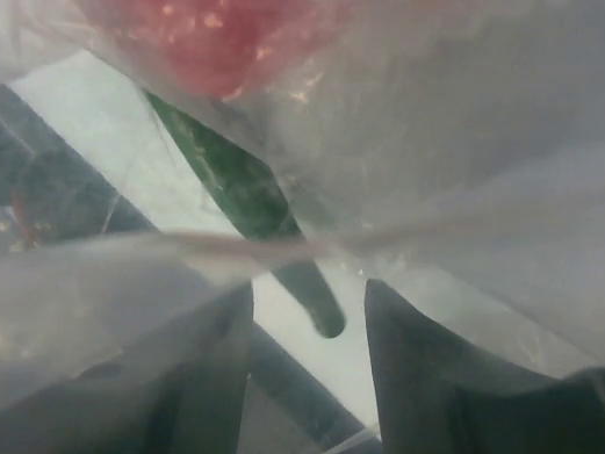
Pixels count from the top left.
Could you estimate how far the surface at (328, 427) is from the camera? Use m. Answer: 0.237
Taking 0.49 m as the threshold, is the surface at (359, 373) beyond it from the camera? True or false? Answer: false
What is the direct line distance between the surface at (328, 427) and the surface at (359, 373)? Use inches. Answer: 2.0
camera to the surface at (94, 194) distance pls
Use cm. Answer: 32.4
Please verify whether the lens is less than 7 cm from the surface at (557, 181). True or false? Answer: false
